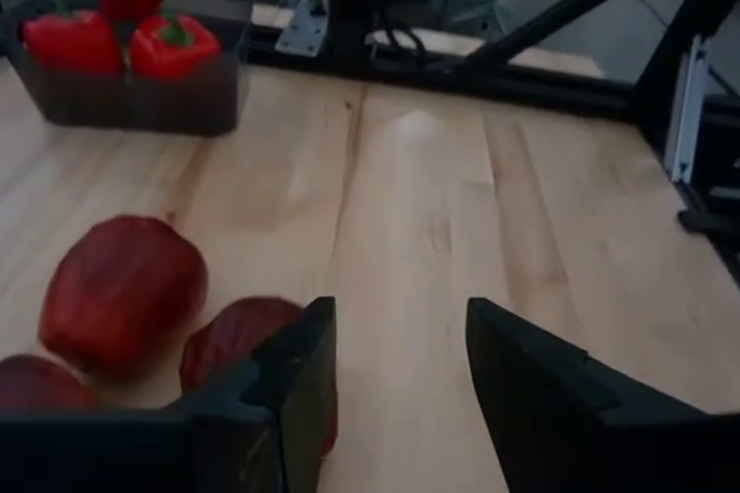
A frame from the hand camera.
(1) Suppose you tipped the photo onto its side so its top edge faced right. Which of the pepper at [172, 43] or the red fruit at [126, 294] would sit nearer the left edge?
(1) the red fruit
(2) the pepper
Solution: (1) the red fruit
(2) To centre the red fruit at [126, 294] in view, should the wrist camera pan left or right?
(1) right
(2) left
Solution: (2) left
(3) Suppose a depth-based mist overlay is applied to the picture. Which of the red fruit at [126, 294] or the pepper at [172, 43] would be hidden less by the mist?
(1) the pepper
(2) the red fruit
Solution: (2) the red fruit
